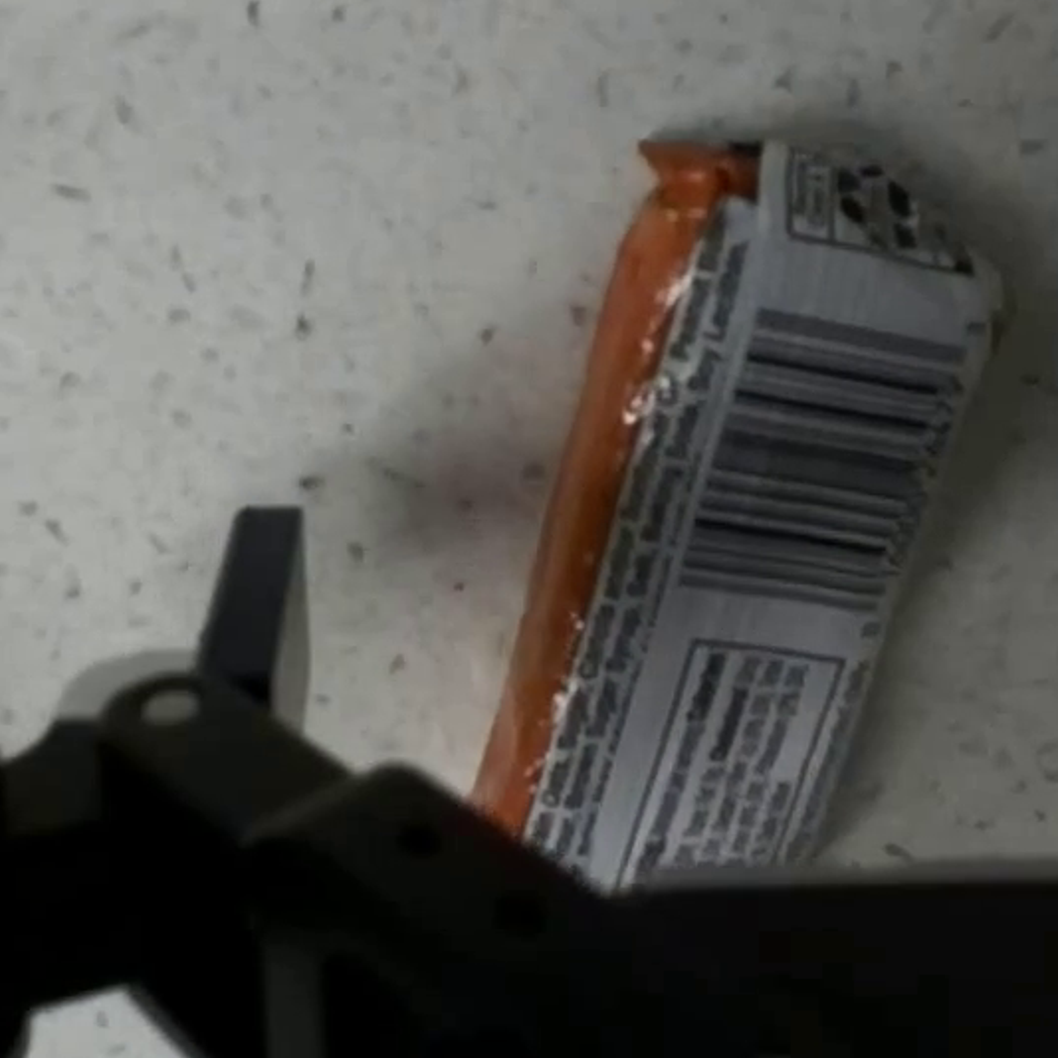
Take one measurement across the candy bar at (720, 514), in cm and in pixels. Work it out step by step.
True span ≈ 4.0 cm
Edge pixels: (558, 472), (907, 563)
Span in pixels = √((907 − 558)² + (563 − 472)²) = 361 px
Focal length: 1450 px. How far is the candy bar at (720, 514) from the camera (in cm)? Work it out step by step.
Depth = focal length × true span / span in pixels = 1450 × 4.0 / 361 = 16.1 cm
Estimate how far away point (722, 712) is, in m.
0.17
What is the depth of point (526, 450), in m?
0.18
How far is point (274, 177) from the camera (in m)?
0.17
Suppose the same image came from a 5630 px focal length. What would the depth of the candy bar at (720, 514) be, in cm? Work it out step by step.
Depth = focal length × true span / span in pixels = 5630 × 4.0 / 361 = 62.4 cm
